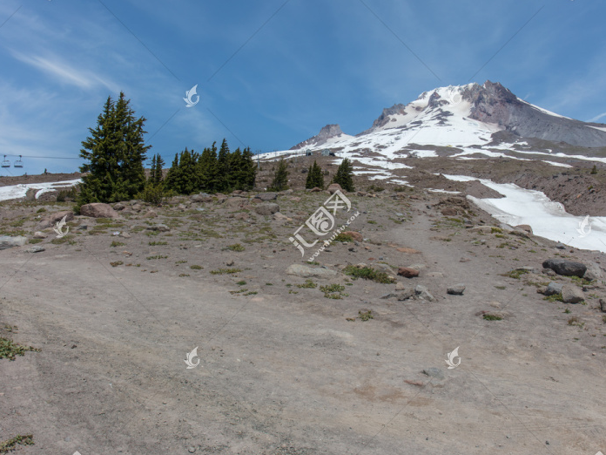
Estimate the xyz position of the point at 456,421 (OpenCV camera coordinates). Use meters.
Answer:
(2.85, 3.57, 6.31)

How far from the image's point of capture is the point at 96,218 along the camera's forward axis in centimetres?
2590

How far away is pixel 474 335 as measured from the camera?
1085cm

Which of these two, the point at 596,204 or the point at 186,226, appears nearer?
the point at 186,226

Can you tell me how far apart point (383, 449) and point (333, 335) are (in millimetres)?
5143

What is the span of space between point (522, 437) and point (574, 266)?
600 inches

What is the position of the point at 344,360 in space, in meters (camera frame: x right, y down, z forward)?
(1.08, 3.38, 8.87)

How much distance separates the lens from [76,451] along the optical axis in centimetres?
488

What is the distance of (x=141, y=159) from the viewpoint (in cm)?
3446

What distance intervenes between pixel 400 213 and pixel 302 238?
57.2ft

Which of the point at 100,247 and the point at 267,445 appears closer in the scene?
the point at 267,445

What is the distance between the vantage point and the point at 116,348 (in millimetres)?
8521

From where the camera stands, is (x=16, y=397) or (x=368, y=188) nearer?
(x=16, y=397)

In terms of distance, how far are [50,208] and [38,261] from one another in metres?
26.4

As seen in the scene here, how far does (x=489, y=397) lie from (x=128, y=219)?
2616cm

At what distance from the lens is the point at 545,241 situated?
30711mm

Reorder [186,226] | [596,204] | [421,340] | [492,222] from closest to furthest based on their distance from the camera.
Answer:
[421,340] < [186,226] < [492,222] < [596,204]

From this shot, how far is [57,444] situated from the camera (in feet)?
16.3

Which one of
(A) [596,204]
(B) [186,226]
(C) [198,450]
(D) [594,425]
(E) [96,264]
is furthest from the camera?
(A) [596,204]

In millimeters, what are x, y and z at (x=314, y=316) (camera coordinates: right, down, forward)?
(440, 3086, 12113)

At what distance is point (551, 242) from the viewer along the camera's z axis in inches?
1209

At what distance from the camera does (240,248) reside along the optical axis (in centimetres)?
2080

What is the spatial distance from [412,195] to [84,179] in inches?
1708
